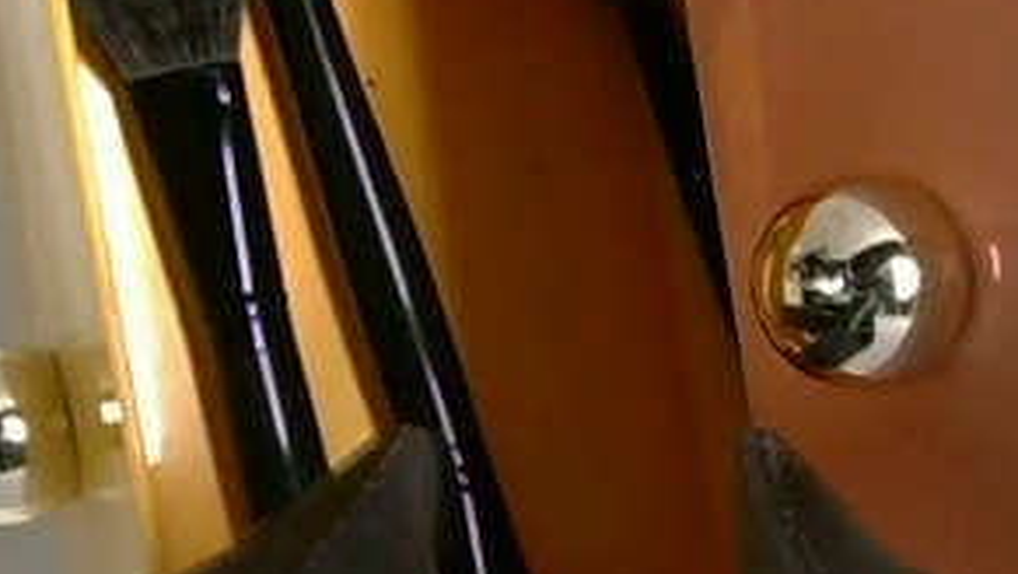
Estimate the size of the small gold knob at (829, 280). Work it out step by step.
Real span: about 2.3 cm
Opposite edges: (750, 280), (967, 280)
Span in pixels = 967 - 750 = 217 px
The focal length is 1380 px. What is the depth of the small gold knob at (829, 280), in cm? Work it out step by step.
Distance = focal length * real span / span in pixels = 1380 * 2.3 / 217 = 14.6 cm
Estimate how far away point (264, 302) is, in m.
0.217
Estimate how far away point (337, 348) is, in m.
0.228
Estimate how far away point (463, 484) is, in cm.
23.1
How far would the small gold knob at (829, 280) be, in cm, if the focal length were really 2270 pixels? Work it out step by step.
Distance = focal length * real span / span in pixels = 2270 * 2.3 / 217 = 24.1 cm
